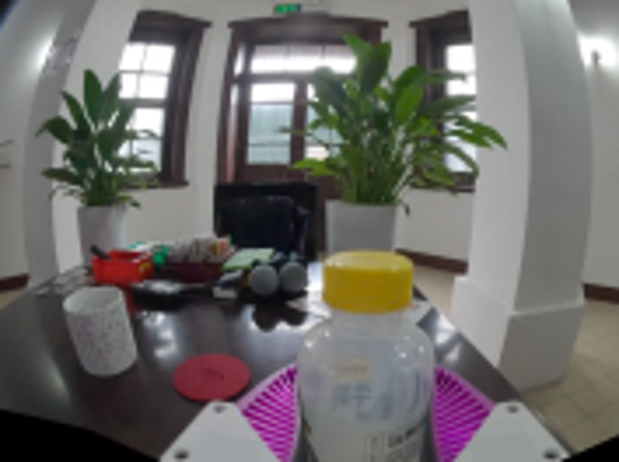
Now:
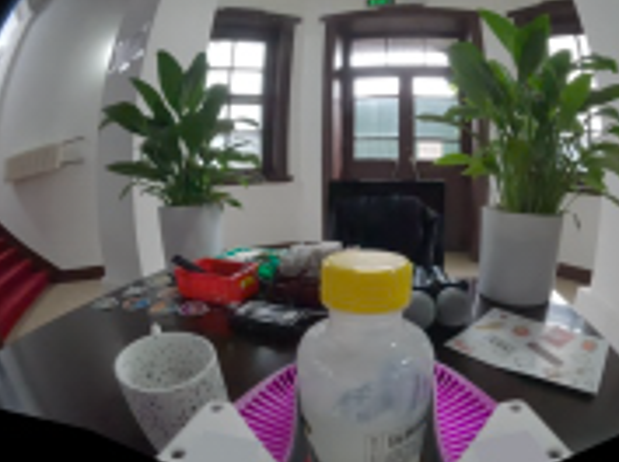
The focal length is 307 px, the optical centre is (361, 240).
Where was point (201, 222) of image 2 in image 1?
[109, 221]
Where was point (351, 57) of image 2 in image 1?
[252, 63]
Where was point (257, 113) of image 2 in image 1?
[159, 118]
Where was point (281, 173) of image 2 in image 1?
[178, 177]
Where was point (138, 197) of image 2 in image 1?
[58, 200]
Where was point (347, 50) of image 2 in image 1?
[249, 56]
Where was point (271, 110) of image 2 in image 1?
[172, 115]
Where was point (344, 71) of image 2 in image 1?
[244, 77]
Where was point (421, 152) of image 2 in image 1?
[310, 155]
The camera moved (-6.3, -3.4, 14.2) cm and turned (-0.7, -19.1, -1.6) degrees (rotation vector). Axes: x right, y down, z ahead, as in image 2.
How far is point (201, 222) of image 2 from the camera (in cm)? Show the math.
In image 1: (109, 221)
Lens distortion: too large to triangulate
Depth by eye ≈ 58.3 cm
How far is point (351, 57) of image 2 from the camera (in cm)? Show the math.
In image 1: (252, 63)
Lens distortion: too large to triangulate
Depth by eye ≈ 320.6 cm
